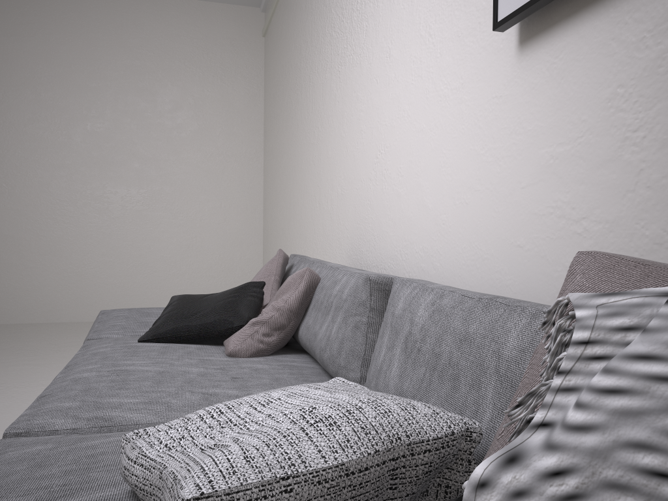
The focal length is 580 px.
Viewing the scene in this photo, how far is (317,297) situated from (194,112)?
450 centimetres

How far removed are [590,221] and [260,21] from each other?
219 inches

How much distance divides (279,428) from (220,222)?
542cm

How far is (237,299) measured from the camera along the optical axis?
2148 millimetres

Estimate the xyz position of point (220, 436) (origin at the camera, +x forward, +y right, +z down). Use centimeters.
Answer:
(76, -18, 24)

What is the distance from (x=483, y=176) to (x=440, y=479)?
3.28 ft

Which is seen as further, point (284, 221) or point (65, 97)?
point (65, 97)

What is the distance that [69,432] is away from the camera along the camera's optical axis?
1.25 meters

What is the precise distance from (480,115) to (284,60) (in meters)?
3.56

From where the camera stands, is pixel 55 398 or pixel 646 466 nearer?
pixel 646 466

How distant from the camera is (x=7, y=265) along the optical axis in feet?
17.7

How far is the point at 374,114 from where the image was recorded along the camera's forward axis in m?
2.50

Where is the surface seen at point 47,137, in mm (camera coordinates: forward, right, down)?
(5464, -2924, -1070)

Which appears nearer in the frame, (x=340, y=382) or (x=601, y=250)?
(x=340, y=382)

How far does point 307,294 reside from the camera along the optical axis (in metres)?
1.95

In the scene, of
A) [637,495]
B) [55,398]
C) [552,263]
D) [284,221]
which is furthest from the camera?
[284,221]

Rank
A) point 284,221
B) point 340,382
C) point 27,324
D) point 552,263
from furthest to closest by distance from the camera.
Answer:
1. point 27,324
2. point 284,221
3. point 552,263
4. point 340,382

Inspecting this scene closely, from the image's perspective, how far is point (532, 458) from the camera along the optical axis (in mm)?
420

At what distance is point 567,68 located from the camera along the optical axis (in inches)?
48.5

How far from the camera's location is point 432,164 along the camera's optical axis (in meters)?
1.91

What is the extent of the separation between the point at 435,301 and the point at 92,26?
18.5ft

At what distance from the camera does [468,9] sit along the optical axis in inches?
65.5

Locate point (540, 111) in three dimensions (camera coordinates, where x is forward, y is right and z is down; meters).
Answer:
(1.33, 0.42, -0.32)
